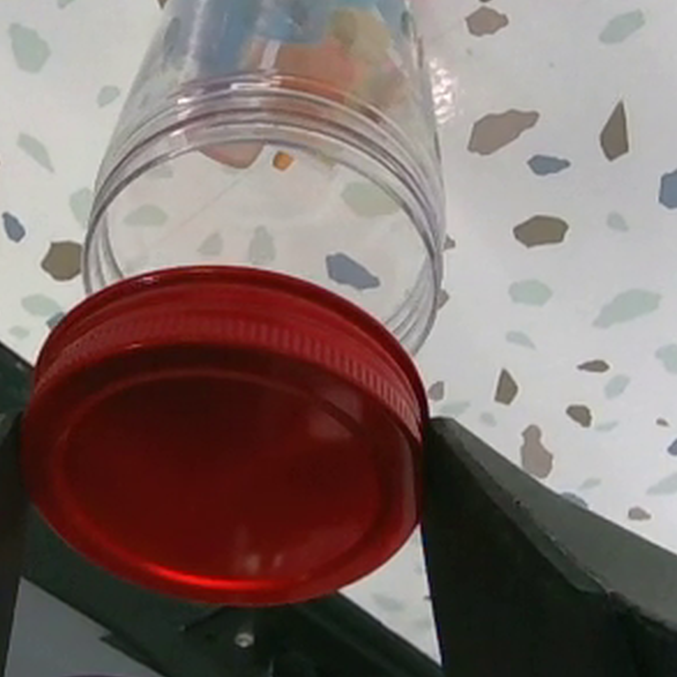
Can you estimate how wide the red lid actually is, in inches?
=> approximately 2.2 inches
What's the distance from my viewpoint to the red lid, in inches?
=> approximately 5.2 inches
